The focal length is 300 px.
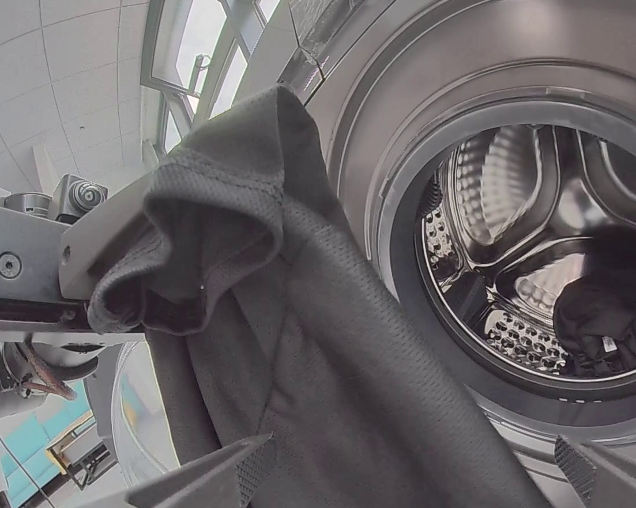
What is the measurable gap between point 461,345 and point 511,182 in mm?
286

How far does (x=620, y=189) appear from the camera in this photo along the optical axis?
266 mm

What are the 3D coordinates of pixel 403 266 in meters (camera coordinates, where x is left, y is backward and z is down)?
(-0.092, -0.317, 0.013)

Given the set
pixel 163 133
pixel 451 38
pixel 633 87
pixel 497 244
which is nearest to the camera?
pixel 633 87

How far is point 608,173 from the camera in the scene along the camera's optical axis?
0.27 metres

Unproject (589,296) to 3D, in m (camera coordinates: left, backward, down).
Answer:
(-0.318, -0.257, 0.045)

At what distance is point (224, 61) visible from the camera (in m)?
1.88

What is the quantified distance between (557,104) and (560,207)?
0.32m

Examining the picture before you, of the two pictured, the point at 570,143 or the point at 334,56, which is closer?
the point at 334,56

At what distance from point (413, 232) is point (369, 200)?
6.9 centimetres

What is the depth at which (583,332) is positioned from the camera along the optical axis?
0.820ft

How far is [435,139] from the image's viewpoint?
19.9 centimetres

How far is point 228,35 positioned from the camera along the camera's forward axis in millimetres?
1720

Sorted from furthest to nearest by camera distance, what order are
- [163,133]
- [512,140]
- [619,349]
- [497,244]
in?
[163,133] > [497,244] > [512,140] > [619,349]

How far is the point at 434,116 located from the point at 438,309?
0.24 m

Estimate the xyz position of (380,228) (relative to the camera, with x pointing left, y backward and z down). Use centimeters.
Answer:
(-5.9, -28.5, -2.5)

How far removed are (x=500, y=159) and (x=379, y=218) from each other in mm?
300

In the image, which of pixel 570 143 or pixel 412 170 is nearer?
pixel 412 170

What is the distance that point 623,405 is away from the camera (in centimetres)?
15.5

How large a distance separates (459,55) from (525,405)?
339mm

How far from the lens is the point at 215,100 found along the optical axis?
7.251 feet

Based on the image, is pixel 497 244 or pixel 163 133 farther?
pixel 163 133

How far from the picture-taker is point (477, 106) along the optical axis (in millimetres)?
166
